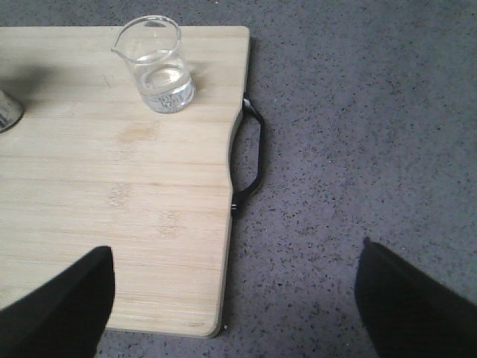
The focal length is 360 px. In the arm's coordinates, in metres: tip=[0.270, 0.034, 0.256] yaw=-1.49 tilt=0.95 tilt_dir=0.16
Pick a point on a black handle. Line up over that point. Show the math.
Black handle: at (239, 197)
Spot straight below the gripper: (268, 342)
Offset right in the picture ≈ -0.014 m
Offset up in the picture ≈ 0.095 m
Picture right, in the arm's axes = (cos(yaw), sin(yaw)) = (cos(-1.49), sin(-1.49)) = (0.081, -0.997)
Picture up, in the arm's axes = (-sin(yaw), cos(yaw)) = (0.997, 0.081)
Move = offset right * picture right + offset up * picture up = -0.014 * (0.081, -0.997) + 0.095 * (0.997, 0.081) = (0.094, 0.022) m
New position = tip + move = (0.270, 0.034) + (0.094, 0.022) = (0.364, 0.056) m
Distance to move = sqrt(0.094^2 + 0.022^2) = 0.097 m
Already lined up (within 0.02 m)? 0.097 >= 0.02, so no
